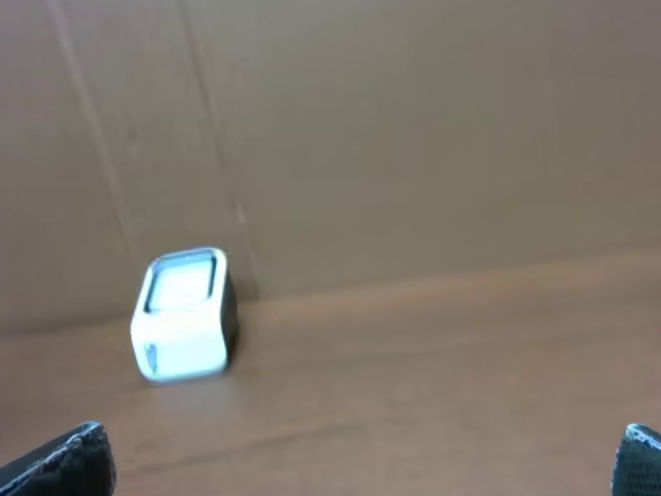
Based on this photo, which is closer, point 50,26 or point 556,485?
point 556,485

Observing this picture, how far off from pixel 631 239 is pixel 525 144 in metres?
0.18

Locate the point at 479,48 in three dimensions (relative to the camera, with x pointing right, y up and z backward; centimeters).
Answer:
(15.9, 21.2, -54.8)

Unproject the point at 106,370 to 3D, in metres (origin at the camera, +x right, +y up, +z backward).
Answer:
(-0.244, -0.134, -0.576)

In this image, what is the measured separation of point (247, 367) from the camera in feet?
1.72

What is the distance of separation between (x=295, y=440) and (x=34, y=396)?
0.32 metres

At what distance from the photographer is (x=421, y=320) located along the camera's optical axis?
54.3cm

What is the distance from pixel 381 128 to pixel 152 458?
0.40m

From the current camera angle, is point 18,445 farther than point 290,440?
Yes

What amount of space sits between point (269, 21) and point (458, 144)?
0.24m

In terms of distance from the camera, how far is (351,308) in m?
0.60

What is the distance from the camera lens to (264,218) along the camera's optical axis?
0.64m

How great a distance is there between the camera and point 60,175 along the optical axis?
0.64m

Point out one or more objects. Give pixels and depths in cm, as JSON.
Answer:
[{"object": "cardboard wall", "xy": [493, 136], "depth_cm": 57.7}]

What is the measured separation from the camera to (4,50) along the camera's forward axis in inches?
23.56

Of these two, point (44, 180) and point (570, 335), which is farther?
point (44, 180)

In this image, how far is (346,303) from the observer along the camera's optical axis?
615 mm

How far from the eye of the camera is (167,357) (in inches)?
20.30
